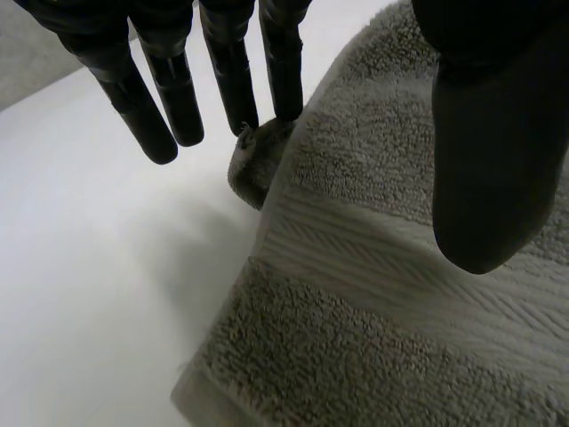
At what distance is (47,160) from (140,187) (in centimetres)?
15.6

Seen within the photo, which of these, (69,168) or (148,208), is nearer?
(148,208)

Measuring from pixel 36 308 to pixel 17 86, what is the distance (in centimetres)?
50.1

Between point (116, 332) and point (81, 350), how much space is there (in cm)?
2.0

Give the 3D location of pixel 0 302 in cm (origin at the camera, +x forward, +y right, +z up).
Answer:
(22.6, -18.6, -5.7)

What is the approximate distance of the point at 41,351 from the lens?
0.192 meters

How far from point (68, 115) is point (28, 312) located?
1.023 feet

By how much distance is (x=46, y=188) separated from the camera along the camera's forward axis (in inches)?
12.43

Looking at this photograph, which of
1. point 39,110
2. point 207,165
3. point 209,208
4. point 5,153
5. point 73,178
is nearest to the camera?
point 209,208

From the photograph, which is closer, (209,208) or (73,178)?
(209,208)

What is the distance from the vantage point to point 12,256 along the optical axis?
10.15 inches

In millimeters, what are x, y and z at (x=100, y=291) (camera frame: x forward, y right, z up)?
(211, -112, -46)

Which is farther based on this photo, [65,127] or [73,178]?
[65,127]

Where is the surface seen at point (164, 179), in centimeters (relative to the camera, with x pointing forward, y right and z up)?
(27.7, -9.6, 3.0)

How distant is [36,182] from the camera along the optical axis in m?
0.330

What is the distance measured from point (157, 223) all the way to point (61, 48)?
0.511 metres

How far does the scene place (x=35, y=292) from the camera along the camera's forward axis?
0.225 metres

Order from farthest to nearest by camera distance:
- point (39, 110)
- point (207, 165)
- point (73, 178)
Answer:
point (39, 110)
point (73, 178)
point (207, 165)

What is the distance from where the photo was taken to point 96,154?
1.103 feet

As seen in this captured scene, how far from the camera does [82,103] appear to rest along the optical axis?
451 mm

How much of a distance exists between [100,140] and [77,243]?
151 millimetres

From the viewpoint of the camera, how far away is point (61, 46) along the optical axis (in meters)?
0.565

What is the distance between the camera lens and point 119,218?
0.841ft
